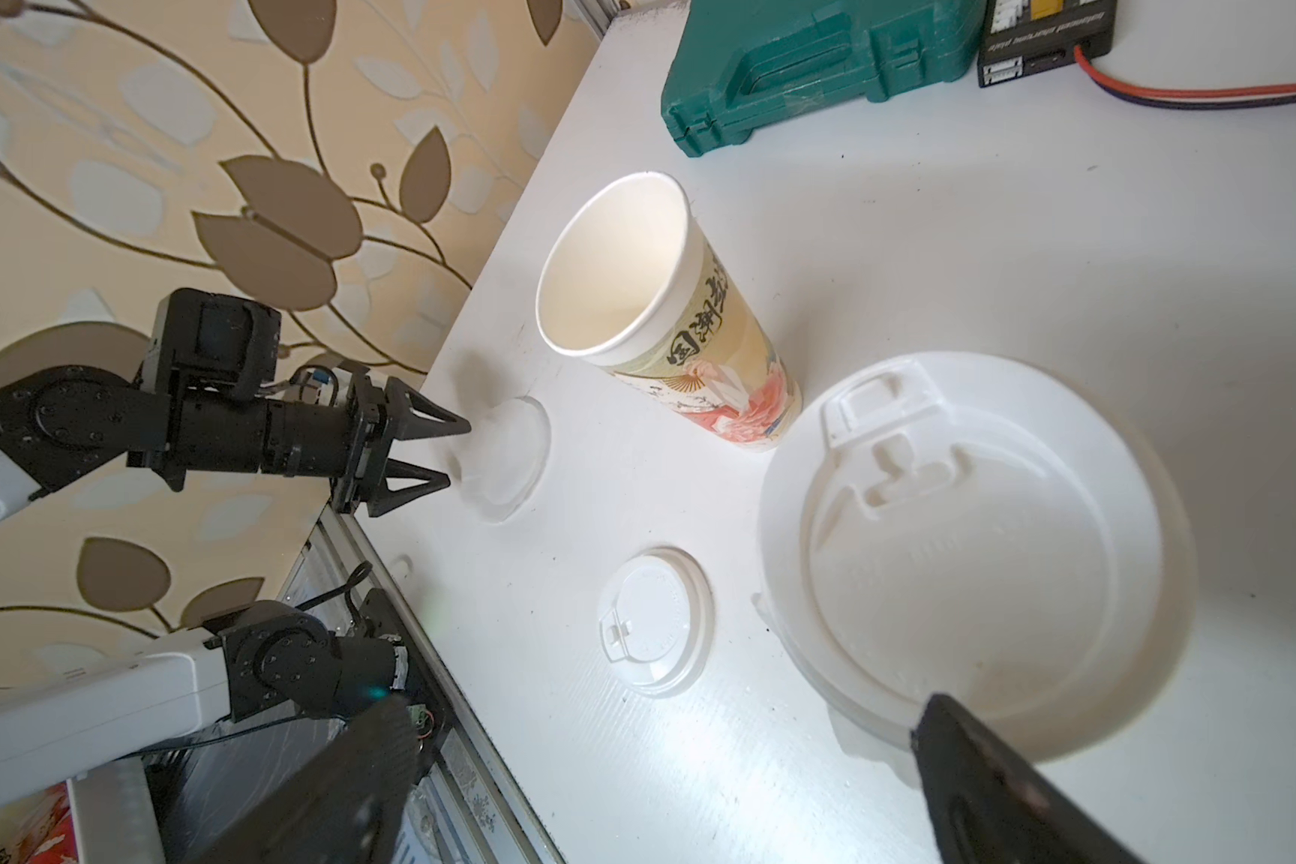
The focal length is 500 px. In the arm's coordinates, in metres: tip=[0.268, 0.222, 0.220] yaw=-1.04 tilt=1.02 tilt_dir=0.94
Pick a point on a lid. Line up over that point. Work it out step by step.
Lid: pixel (976, 567)
Where the gripper would land: (890, 706)
Offset right in the picture ~ 0.055 m
Offset up in the picture ~ 0.029 m
Picture right, in the arm's axes = (cos(yaw), sin(yaw)) = (cos(-1.04), sin(-1.04)) = (0.506, -0.862)
Picture up, in the arm's axes = (-sin(yaw), cos(yaw)) = (0.862, 0.506)
Move = offset right * picture right + offset up * picture up = 0.055 * (0.506, -0.862) + 0.029 * (0.862, 0.506) = (0.053, -0.033) m
Target = tip + move = (0.268, 0.222) + (0.053, -0.033) = (0.321, 0.189) m
Length of the move = sqrt(0.053**2 + (-0.033)**2) = 0.062 m
Lined up to begin with (within 0.02 m)? 0.062 >= 0.02, so no
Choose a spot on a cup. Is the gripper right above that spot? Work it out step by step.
Cup: pixel (637, 276)
Where the gripper would land: (890, 706)
Offset right in the picture ~ -0.057 m
Offset up in the picture ~ 0.178 m
Picture right, in the arm's axes = (cos(yaw), sin(yaw)) = (cos(-1.04), sin(-1.04)) = (0.506, -0.862)
Picture up, in the arm's axes = (-sin(yaw), cos(yaw)) = (0.862, 0.506)
Move = offset right * picture right + offset up * picture up = -0.057 * (0.506, -0.862) + 0.178 * (0.862, 0.506) = (0.125, 0.139) m
Target = tip + move = (0.268, 0.222) + (0.125, 0.139) = (0.393, 0.361) m
Length of the move = sqrt(0.125**2 + 0.139**2) = 0.187 m
Lined up (within 0.02 m)? 0.187 >= 0.02, so no
